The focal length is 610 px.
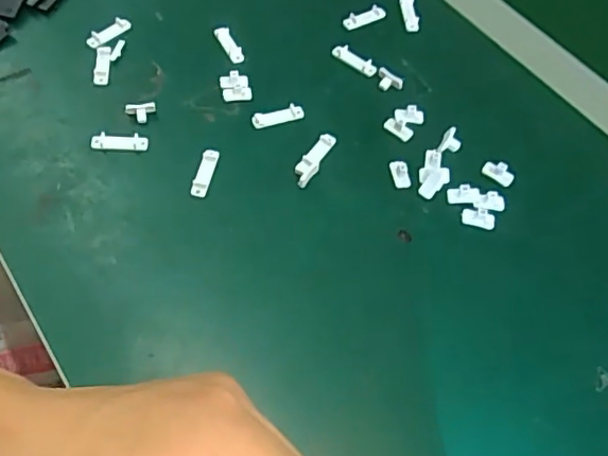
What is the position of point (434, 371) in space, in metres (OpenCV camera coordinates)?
(0.073, 0.080, 0.353)

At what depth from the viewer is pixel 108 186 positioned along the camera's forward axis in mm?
391

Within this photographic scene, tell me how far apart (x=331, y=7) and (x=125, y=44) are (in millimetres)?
170

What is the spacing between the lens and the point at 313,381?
0.349m

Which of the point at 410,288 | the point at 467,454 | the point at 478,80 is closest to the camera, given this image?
the point at 467,454

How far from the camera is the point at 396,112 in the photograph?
17.34 inches

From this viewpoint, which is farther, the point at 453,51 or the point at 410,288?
the point at 453,51

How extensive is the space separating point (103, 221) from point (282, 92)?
160 mm

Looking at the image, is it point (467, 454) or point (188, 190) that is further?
point (188, 190)

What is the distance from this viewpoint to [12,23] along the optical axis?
1.467 feet

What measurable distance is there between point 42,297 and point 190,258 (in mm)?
86

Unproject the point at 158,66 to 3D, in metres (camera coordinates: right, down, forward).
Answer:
(-0.109, -0.121, 0.447)

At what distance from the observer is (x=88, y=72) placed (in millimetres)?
437

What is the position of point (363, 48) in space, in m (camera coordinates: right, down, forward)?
(0.047, -0.142, 0.480)

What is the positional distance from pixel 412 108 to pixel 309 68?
3.36 inches

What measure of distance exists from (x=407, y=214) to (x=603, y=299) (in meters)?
0.125

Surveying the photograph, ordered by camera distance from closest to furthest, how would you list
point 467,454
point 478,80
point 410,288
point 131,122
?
point 467,454
point 410,288
point 131,122
point 478,80

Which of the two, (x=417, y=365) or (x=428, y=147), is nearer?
(x=417, y=365)

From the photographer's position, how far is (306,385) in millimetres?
347

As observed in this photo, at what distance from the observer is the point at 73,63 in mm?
439

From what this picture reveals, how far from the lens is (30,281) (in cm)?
34.4

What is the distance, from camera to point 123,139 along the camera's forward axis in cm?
40.7

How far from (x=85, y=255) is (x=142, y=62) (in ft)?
0.547
